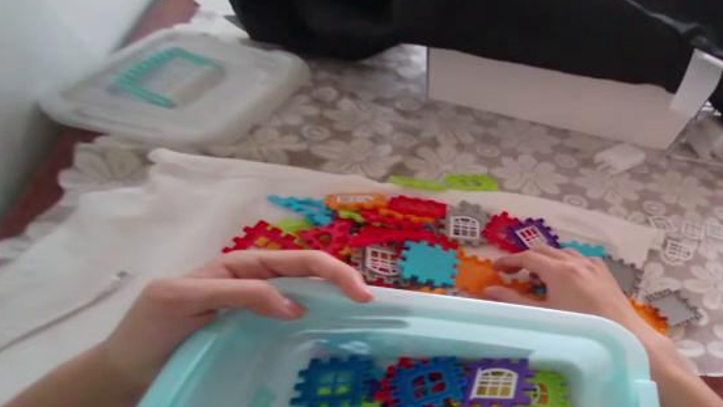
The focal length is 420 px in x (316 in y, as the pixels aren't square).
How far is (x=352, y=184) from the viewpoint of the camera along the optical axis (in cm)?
46.3

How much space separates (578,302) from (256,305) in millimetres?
211

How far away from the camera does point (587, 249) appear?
40.1 centimetres

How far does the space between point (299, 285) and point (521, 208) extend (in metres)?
0.277

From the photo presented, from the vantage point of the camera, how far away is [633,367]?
181 mm

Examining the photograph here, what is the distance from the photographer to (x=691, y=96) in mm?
439

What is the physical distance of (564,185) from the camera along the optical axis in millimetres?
489

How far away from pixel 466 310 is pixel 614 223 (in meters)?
0.282

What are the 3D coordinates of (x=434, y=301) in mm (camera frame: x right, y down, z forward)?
(36, 71, 233)

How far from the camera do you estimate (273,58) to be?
0.673 meters

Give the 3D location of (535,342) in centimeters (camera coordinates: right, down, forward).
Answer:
(10.5, 11.6, 24.0)

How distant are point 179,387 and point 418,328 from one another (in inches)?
4.77

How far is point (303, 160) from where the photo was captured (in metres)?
0.519

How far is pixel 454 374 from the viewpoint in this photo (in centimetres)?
26.8

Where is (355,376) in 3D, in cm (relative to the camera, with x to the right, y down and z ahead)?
(-1.2, 16.6, 30.0)

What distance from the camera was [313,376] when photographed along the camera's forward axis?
0.309m

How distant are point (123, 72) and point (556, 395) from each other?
605 mm
